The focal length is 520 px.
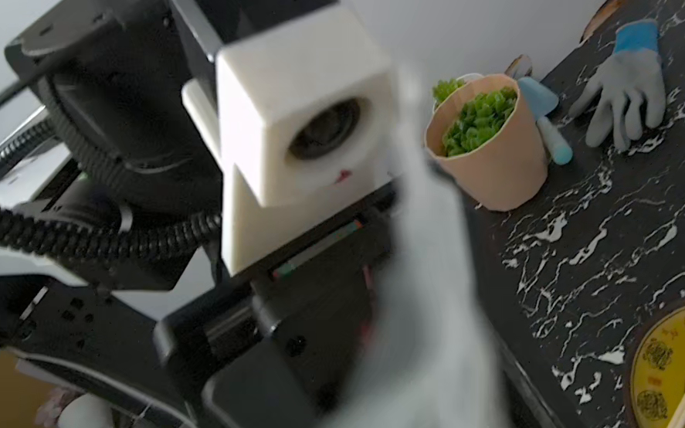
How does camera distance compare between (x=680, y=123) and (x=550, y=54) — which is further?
(x=550, y=54)

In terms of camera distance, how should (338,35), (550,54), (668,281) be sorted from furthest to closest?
1. (550,54)
2. (668,281)
3. (338,35)

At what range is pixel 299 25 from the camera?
0.097m

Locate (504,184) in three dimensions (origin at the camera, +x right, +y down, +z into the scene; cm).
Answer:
(20.0, -3.3, 61.7)

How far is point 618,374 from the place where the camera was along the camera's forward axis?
45.7 centimetres

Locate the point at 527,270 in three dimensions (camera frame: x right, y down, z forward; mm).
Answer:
(215, 61, 591)

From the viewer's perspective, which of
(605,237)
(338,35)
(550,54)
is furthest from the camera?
(550,54)

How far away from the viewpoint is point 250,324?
0.163m

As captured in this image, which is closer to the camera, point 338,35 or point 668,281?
point 338,35

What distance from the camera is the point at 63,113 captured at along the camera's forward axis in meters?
0.204

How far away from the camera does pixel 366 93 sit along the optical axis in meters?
0.098

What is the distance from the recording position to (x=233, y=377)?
147mm

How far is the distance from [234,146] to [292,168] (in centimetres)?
1.2

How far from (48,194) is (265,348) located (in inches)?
8.18

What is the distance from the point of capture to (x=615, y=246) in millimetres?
525

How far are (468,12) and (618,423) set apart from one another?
742 mm

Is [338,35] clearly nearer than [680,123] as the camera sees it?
Yes

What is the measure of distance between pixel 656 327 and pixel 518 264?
0.596 feet

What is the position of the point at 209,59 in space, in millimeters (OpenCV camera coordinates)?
(-23, -26, 96)

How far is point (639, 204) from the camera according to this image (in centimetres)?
53.0

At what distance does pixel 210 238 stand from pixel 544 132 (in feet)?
1.827

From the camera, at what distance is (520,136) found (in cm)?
57.9

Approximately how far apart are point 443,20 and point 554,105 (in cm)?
20.3
